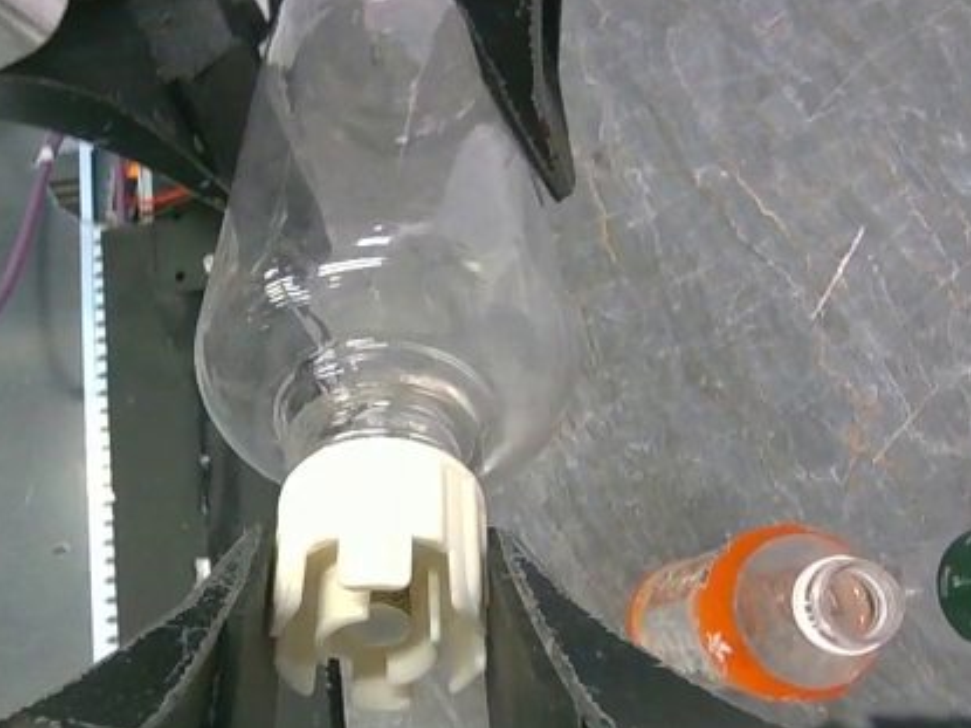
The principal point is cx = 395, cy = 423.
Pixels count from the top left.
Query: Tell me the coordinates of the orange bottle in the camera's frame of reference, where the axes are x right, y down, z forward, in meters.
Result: [0.121, 0.069, 0.319]
